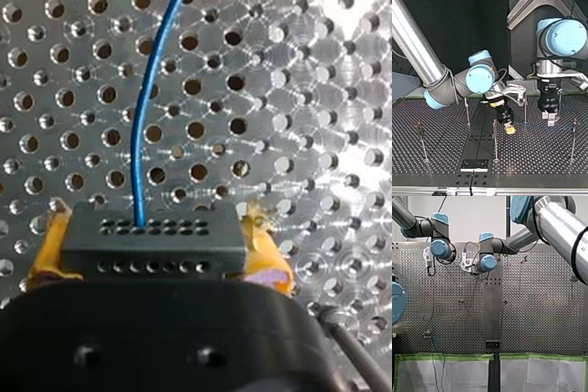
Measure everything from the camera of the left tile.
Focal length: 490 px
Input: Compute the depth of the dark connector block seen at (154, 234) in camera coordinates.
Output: That's 11.9 centimetres.
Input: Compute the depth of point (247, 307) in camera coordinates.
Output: That's 8.2 centimetres.
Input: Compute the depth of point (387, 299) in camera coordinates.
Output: That's 24.4 centimetres.
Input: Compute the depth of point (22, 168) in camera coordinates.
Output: That's 23.1 centimetres.
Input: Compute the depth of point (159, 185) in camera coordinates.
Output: That's 23.4 centimetres.
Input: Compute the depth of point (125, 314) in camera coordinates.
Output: That's 7.9 centimetres.
